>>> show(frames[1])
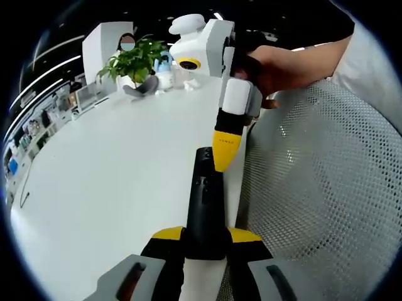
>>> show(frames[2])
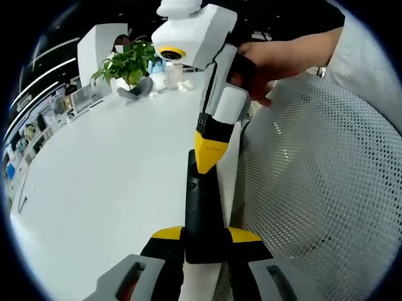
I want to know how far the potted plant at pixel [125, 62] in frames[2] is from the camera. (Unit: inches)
15.1 inches.

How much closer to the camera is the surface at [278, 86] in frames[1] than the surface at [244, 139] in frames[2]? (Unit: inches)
4.0 inches.

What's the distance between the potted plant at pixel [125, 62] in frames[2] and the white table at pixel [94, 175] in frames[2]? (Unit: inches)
21.2 inches.

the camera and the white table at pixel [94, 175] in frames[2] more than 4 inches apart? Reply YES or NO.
YES.

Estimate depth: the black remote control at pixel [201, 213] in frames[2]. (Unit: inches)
4.4 inches.

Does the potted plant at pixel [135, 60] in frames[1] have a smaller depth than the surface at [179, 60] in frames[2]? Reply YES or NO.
NO.

